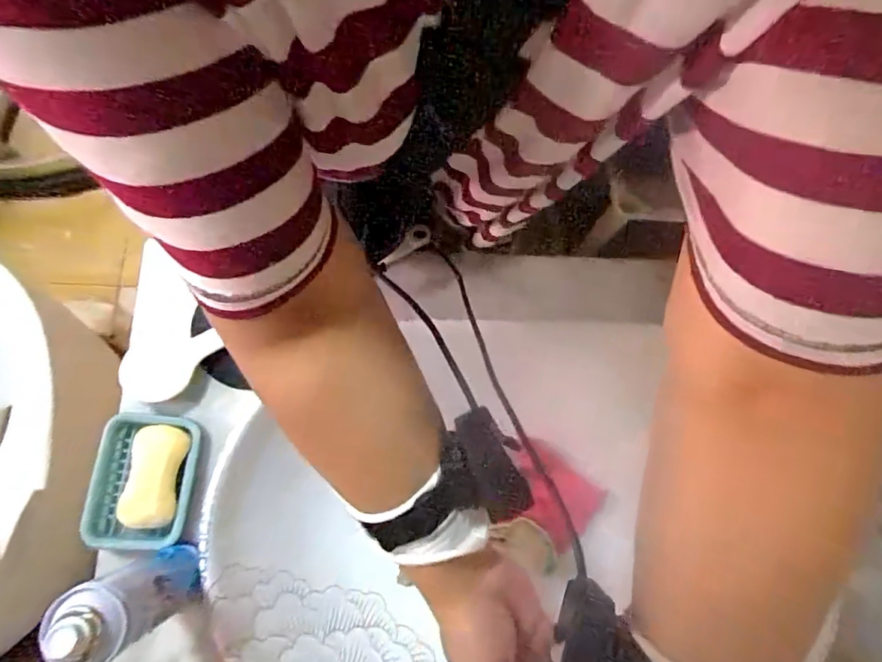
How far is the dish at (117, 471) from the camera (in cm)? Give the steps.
Opposite edges: (157, 414), (126, 551)
True size ≈ 13.1 cm
Apparent size = √((157 − 126)² + (551 − 414)²) = 140 px
Focal length ≈ 530 px
Distance from the camera = focal length × true size ÷ apparent size = 530 × 13.1 ÷ 140 = 49.6 cm
